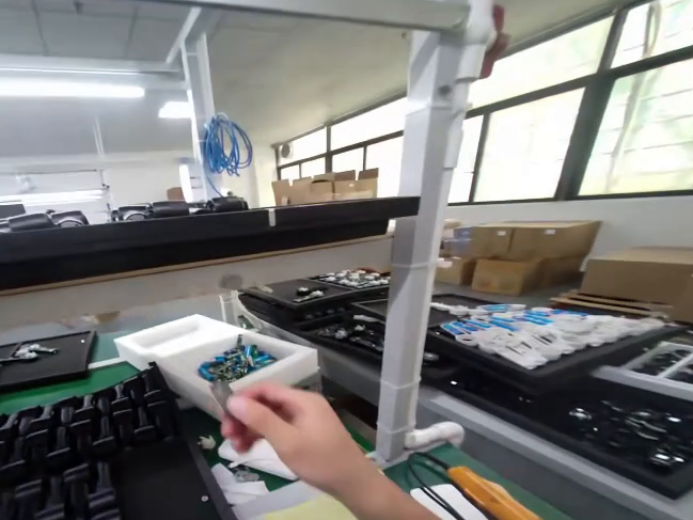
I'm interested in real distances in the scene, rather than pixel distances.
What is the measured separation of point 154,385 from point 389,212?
689mm

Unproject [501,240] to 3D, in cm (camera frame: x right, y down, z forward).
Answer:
(139.4, -20.2, 409.0)

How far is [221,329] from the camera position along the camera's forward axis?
1.01 metres

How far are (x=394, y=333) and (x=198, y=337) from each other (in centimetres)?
69.1

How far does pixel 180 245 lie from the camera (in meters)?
0.28

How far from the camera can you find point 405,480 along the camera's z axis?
534mm

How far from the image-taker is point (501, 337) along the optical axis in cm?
91.8

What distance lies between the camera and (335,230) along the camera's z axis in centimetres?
38.0

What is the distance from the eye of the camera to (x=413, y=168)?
0.44 metres

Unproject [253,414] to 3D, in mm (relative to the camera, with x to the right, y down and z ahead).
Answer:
(-63, 151, 221)

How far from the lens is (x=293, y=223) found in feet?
1.09

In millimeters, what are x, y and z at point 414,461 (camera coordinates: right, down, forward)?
(118, 441, 558)

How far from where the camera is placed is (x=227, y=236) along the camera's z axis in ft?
1.00

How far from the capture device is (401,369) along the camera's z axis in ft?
1.66

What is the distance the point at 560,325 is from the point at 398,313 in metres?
0.65

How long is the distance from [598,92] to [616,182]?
103.2cm
